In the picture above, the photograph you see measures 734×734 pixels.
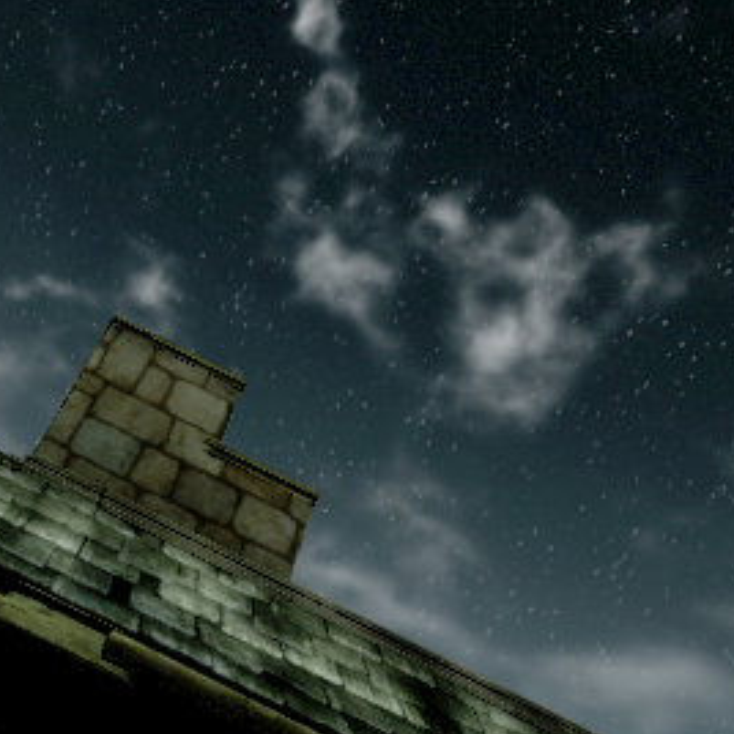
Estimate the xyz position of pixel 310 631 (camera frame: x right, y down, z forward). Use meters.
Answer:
(-0.44, 1.84, 6.05)

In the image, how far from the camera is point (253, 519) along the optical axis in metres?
7.04

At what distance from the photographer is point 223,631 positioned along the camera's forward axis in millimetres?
5310

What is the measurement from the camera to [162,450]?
7019 mm

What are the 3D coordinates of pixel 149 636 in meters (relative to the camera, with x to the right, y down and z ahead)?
(-1.18, 1.45, 4.50)

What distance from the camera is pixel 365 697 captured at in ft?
18.3

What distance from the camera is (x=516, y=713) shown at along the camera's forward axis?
6.73 m

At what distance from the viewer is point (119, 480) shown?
261 inches

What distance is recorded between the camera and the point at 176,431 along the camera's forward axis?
23.6 feet

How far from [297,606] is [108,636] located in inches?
94.0

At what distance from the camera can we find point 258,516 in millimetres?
7077

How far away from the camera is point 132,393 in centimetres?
721

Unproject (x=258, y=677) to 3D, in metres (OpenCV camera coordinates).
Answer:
(-0.64, 1.76, 4.86)

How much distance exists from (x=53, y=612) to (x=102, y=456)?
8.13ft

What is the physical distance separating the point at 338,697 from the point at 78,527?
77.2 inches

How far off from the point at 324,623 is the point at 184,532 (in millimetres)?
1230
